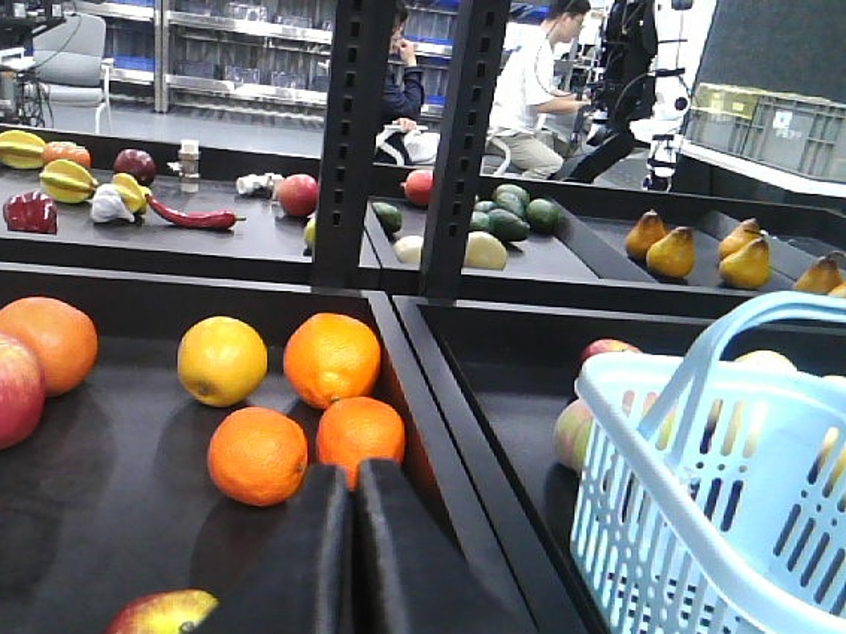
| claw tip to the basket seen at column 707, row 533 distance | 281 mm |
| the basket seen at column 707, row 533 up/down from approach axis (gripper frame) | 141 mm down |
